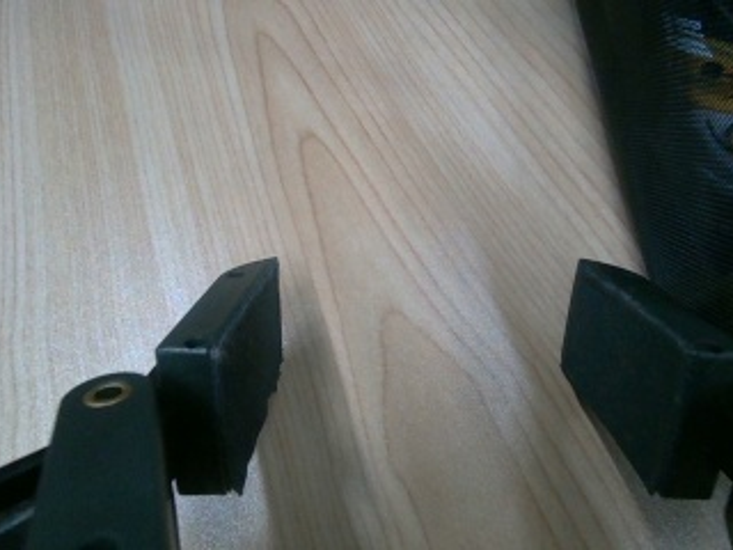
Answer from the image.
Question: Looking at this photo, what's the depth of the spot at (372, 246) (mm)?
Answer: Roughly 122 mm.

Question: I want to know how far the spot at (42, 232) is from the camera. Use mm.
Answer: Around 128 mm.

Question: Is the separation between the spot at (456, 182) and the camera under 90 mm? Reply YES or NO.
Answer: NO

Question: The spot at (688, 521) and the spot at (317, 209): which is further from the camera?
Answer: The spot at (317, 209) is more distant.

